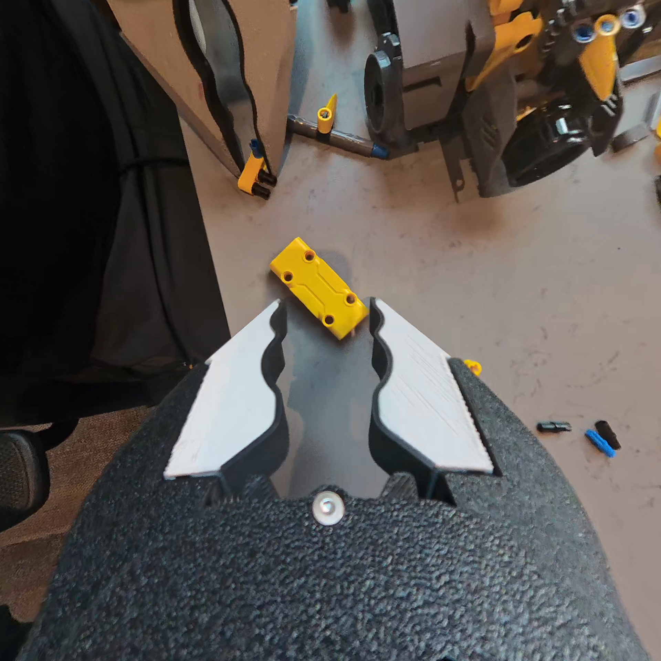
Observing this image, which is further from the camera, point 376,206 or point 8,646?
point 8,646

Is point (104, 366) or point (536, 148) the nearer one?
point (536, 148)

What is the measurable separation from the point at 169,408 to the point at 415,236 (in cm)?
14.4

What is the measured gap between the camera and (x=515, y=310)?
6.19 inches

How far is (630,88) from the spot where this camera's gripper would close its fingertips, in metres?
0.207

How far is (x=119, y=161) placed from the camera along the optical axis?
9.81 inches

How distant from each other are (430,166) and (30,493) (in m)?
0.357

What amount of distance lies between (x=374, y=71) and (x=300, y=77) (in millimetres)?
47

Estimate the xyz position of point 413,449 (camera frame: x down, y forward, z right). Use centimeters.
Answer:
(2.8, 6.6, 2.0)

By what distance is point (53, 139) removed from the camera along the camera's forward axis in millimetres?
206

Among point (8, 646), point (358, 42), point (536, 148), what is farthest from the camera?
point (8, 646)

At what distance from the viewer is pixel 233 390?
82 millimetres

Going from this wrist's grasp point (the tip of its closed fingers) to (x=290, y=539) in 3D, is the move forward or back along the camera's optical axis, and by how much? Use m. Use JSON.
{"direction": "back", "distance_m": 0.105}

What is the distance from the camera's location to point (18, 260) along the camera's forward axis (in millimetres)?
199

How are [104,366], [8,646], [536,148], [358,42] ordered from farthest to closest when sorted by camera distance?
[104,366]
[8,646]
[358,42]
[536,148]

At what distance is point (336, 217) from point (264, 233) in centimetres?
4.2

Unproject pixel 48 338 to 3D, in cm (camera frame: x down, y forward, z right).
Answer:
(0.8, 25.3, -25.8)

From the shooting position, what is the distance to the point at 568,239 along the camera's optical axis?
0.513 ft

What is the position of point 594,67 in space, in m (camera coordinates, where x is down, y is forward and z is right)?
(-0.091, 0.096, 0.092)

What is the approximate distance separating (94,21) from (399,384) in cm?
40.3

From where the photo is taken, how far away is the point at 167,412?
2.94 inches

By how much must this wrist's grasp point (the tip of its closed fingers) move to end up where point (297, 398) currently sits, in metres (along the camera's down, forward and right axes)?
(0.053, 0.006, -0.018)

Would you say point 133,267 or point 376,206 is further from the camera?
point 133,267

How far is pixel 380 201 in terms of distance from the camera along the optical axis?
15.7 centimetres

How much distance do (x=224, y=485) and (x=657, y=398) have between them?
229mm

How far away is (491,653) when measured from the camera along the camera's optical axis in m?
0.037

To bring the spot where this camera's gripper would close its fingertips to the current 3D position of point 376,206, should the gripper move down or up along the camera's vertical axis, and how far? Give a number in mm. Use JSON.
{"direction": "up", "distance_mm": 56}
